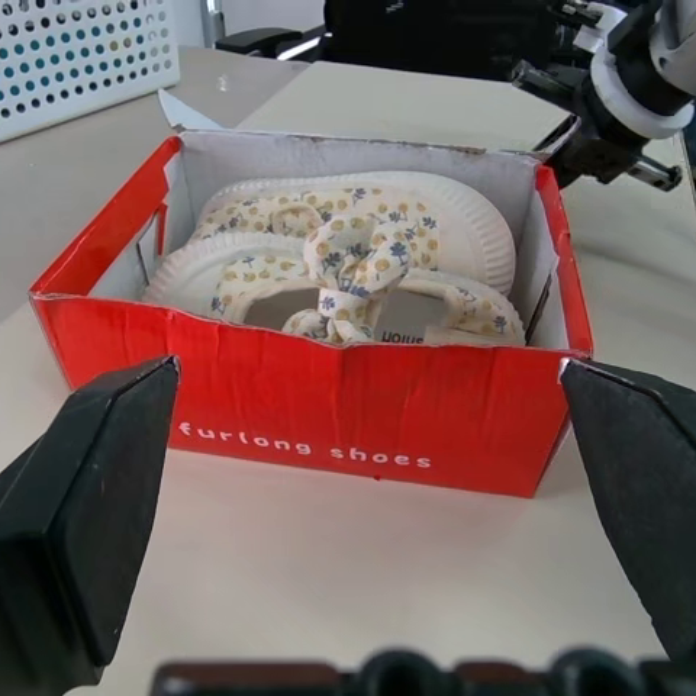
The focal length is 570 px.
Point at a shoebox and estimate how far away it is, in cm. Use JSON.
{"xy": [457, 416], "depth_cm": 20.3}
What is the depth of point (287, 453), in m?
0.228
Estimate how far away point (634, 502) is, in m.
0.079
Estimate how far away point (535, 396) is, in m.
0.191
